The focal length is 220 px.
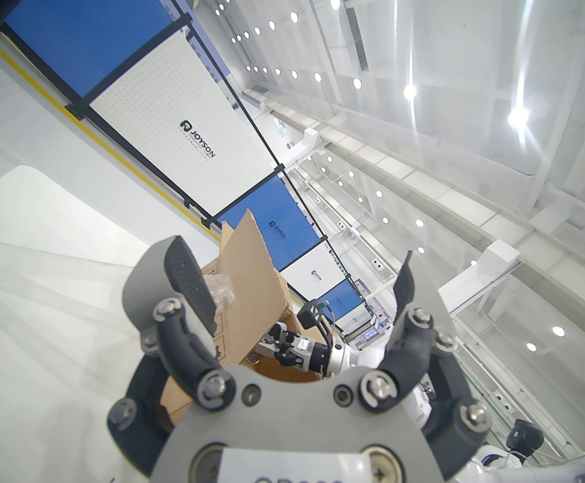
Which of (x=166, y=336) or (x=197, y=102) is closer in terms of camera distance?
(x=166, y=336)

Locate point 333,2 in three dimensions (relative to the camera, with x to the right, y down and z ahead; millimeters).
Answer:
(900, -6044, 5075)

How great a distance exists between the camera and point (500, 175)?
4833mm

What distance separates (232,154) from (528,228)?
6663mm

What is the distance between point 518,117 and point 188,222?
611.9cm

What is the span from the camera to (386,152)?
7132 millimetres

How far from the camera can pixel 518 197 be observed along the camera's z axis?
478.8 cm

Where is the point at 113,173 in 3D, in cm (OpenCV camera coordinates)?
(-141.9, -52.5, 160.6)

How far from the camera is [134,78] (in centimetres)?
162.7

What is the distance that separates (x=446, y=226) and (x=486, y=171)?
66.71 inches

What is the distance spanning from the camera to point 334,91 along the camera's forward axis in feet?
23.27

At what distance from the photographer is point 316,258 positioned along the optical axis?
3.85 m

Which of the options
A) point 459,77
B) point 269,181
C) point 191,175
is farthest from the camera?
point 459,77

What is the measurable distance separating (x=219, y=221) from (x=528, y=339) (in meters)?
8.73

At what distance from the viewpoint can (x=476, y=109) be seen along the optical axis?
4416mm

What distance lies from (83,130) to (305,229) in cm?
260.9

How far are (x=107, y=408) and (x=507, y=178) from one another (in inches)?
275.29

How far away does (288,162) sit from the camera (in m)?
8.41

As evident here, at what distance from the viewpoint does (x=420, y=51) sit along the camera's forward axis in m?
4.54

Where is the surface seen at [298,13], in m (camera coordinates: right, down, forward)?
(0.001, -6.764, 6.043)

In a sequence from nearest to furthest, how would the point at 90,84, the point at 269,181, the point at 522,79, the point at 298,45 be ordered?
the point at 90,84
the point at 269,181
the point at 522,79
the point at 298,45

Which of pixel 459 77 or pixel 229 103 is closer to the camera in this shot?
pixel 229 103

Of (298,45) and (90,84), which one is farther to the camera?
(298,45)
